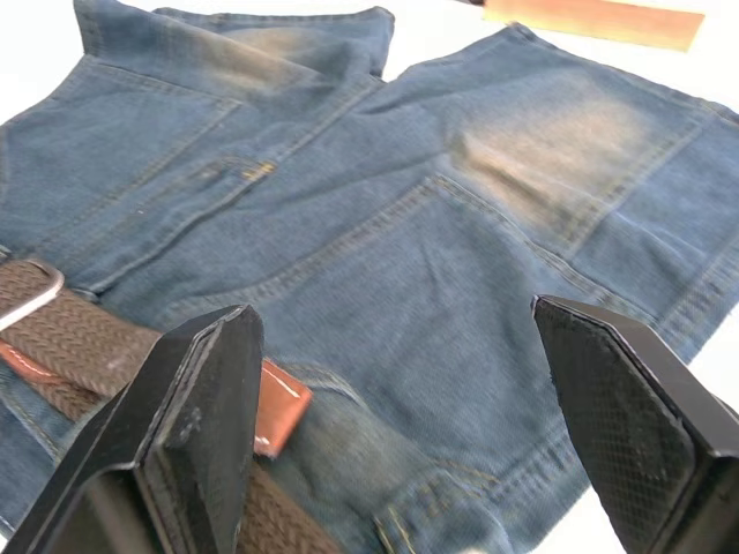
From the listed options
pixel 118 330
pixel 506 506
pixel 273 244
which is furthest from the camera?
pixel 273 244

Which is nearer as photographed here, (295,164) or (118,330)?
(118,330)

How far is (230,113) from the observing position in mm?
356

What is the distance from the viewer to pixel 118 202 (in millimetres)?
284

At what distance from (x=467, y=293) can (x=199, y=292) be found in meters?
0.13

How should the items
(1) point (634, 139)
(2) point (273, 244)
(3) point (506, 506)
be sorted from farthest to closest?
(1) point (634, 139), (2) point (273, 244), (3) point (506, 506)

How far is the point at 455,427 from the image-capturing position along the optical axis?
17.7cm

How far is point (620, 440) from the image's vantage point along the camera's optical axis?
7.1 cm

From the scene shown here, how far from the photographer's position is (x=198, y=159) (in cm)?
30.0

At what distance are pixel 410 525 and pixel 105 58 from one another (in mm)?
464

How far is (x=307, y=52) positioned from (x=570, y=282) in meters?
0.31

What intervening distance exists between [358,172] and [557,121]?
0.16m

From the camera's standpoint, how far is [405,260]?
0.24 meters

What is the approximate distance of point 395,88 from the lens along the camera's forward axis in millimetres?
342

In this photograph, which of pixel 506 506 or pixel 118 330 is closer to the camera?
pixel 506 506

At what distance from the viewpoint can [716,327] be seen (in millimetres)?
207

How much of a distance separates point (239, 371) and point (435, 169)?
0.755ft

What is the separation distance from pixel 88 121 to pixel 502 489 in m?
0.39

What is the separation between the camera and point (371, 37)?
41.2cm

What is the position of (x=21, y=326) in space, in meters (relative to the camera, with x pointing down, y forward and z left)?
(0.024, 0.192, 0.148)

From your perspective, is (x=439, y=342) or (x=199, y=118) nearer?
(x=439, y=342)

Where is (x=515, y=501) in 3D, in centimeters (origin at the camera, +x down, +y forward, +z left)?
(7.9, 15.5, -5.0)

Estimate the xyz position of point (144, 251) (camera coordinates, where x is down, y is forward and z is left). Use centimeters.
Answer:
(-1.1, 24.7, 12.2)
